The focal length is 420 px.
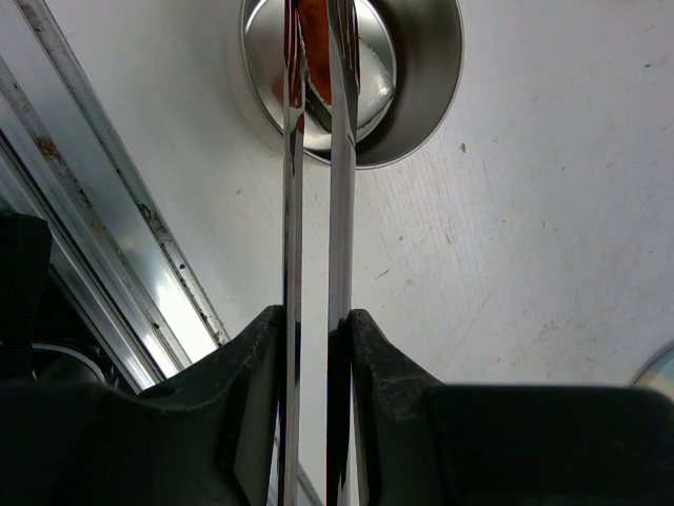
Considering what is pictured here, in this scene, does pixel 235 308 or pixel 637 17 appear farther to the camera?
pixel 637 17

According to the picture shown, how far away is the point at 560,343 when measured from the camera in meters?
0.388

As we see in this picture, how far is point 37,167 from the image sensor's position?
0.222m

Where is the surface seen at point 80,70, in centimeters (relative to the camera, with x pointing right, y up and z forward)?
(-13.1, 9.8, 21.5)

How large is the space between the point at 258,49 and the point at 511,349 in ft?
1.035

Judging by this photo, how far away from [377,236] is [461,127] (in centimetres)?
9.9

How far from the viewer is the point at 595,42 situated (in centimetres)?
31.6

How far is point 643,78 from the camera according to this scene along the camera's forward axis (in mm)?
341

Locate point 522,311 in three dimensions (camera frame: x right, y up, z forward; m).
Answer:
(0.170, -0.048, 0.361)

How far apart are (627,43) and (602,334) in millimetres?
261

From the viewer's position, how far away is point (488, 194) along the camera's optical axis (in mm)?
318

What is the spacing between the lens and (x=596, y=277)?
382mm

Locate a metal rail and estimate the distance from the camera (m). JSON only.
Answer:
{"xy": [116, 264], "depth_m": 0.247}

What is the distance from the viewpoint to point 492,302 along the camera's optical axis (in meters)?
0.346

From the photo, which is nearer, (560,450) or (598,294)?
(560,450)

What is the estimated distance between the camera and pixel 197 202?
248mm

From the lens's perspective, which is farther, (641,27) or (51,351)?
(641,27)

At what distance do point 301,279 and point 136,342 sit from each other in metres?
0.113
